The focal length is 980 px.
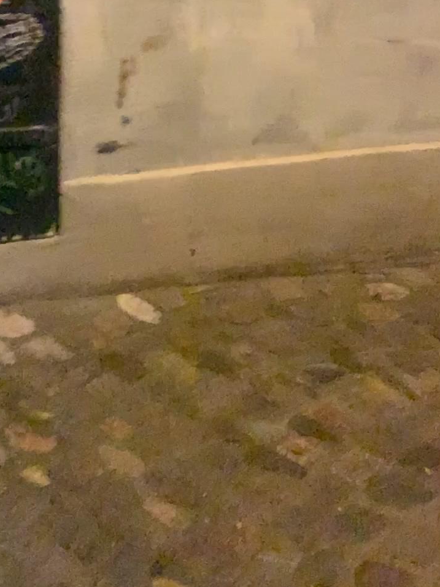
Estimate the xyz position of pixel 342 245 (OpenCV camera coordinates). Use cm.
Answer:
(32, -13, 260)

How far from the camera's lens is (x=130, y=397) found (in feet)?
6.71

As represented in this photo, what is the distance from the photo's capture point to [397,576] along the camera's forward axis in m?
1.69

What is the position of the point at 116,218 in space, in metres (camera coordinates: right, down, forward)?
(-0.24, -0.18, 2.30)

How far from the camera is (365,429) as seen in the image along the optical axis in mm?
2051

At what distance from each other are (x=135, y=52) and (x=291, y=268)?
28.8 inches

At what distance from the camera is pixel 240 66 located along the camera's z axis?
226 centimetres

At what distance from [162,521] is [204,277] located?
82cm

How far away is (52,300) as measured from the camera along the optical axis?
7.52ft

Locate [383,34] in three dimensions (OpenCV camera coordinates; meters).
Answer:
(0.40, -0.63, 2.38)

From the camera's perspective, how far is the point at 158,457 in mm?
1903

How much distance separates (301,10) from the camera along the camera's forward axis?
2260mm

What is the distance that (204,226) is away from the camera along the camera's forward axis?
2.40 metres

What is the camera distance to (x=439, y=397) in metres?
2.17
